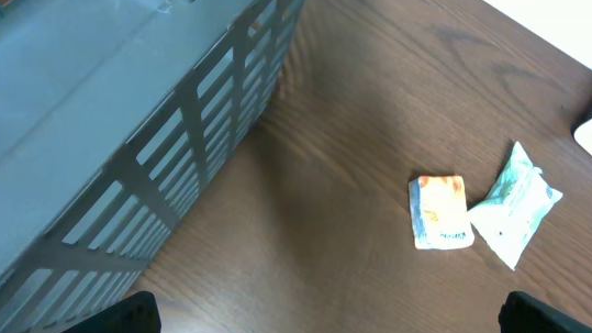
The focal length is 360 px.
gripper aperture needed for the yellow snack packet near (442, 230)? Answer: Approximately 5.8 cm.
